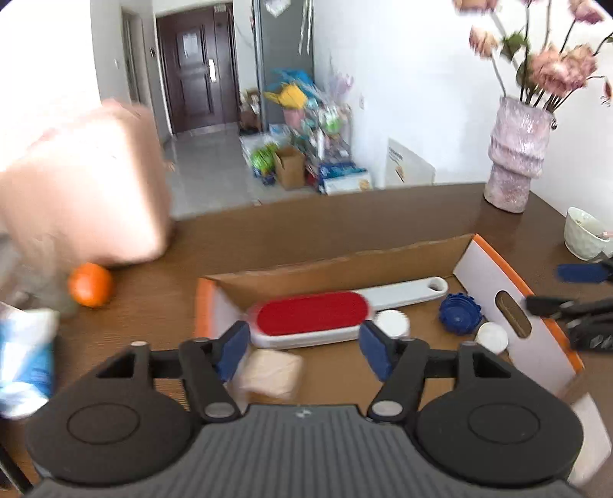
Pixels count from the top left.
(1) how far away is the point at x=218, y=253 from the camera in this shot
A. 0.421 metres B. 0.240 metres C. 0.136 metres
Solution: A.
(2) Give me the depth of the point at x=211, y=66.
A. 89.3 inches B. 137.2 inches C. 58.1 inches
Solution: B.
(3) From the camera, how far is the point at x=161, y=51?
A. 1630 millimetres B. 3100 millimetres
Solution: B.
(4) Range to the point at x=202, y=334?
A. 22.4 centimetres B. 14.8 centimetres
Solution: A.
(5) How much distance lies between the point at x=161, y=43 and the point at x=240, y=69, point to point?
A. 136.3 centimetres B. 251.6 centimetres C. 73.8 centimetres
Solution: A.
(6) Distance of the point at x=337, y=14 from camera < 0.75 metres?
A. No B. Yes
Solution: A.
